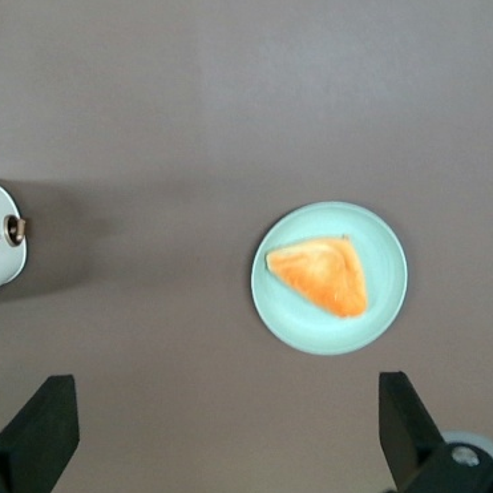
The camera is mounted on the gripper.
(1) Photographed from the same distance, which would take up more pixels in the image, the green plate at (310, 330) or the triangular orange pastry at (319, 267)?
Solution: the green plate
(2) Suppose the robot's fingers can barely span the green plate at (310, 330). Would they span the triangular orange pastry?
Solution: yes
